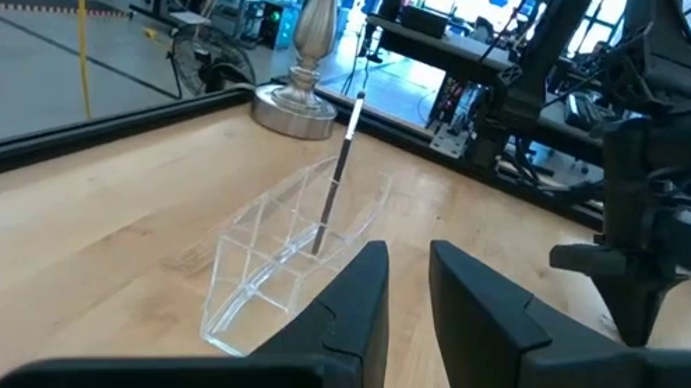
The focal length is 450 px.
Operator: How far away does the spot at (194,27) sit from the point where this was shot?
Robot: 3396mm
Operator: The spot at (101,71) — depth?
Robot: 2978mm
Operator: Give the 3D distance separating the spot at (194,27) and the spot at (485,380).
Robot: 3748mm
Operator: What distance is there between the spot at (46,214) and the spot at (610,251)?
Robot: 462mm
